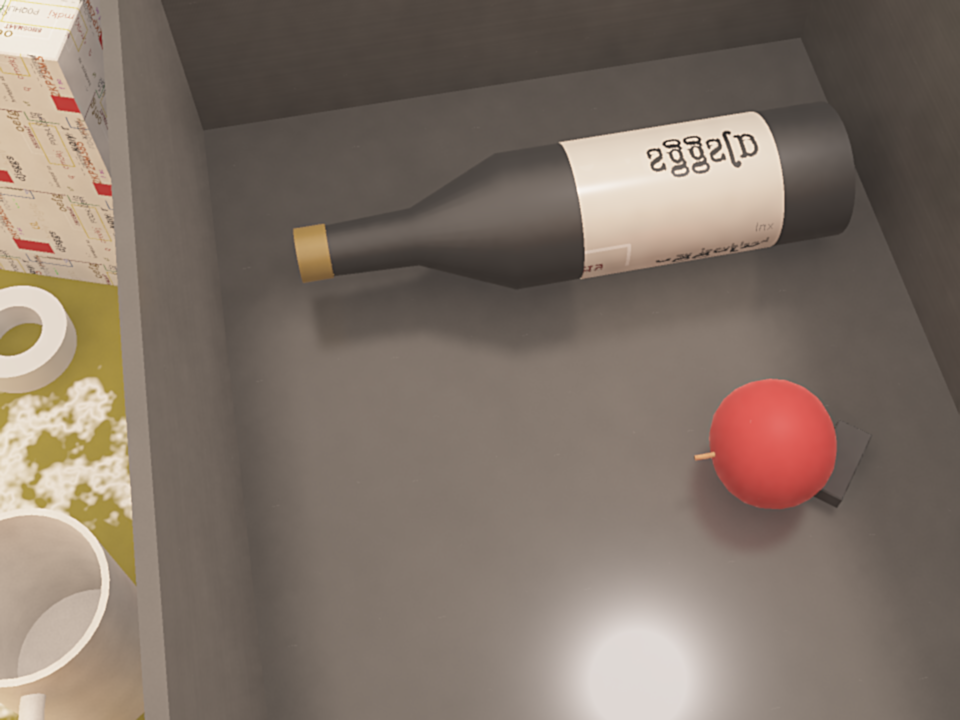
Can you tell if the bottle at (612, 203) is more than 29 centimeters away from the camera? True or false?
True.
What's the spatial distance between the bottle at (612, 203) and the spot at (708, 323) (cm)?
About 9.7 centimeters.
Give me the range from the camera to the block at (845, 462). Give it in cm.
About 63.1 centimeters.
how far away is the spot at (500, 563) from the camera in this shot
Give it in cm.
About 62.0 centimeters.
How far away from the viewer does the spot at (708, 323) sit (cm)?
About 68.5 centimeters.
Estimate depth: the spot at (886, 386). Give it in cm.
About 66.6 centimeters.
